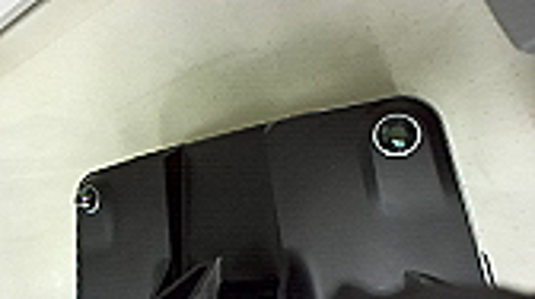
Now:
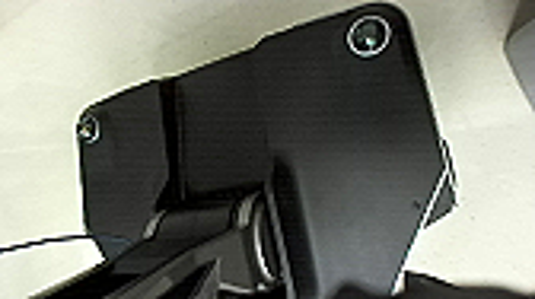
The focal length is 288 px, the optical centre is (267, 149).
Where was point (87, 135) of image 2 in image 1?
[86, 205]
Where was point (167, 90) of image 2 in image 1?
[173, 163]
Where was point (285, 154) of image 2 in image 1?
[300, 255]
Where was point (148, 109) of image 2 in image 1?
[151, 183]
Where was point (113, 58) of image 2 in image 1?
[119, 104]
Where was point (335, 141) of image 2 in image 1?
[357, 246]
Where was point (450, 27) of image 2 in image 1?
[475, 96]
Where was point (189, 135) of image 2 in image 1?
[194, 211]
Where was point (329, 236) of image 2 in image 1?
out of view
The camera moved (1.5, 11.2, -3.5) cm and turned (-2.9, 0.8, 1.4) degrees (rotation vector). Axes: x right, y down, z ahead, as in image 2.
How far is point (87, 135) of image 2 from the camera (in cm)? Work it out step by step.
Same point in image 1: (86, 205)
Lens distortion: small
With the camera's turn undone = (86, 205) rotated by (2.9, -0.8, -1.4) degrees = (83, 195)
Disparity in y = 195 - 135 = 60 px
Pixels from centre = 195 - 149 = 46 px
Depth = (focal length · move down - pixels from centre · move ahead) / disparity = (288 · 11.2 - 46 · (-3.5)) / 60 = (3225.6 - (-161)) / 60 = 3386.6 / 60 = 56.4 cm
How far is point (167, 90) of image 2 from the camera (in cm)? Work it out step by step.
Same point in image 1: (173, 163)
Lens distortion: small
With the camera's turn undone = (173, 163) rotated by (2.9, -0.8, -1.4) degrees = (169, 151)
Disparity in y = 151 - 90 = 61 px
Pixels from centre = 151 - 149 = 2 px
Depth = (focal length · move down - pixels from centre · move ahead) / disparity = (288 · 11.2 - 2 · (-3.5)) / 61 = (3225.6 - (-7)) / 61 = 3232.6 / 61 = 53.0 cm
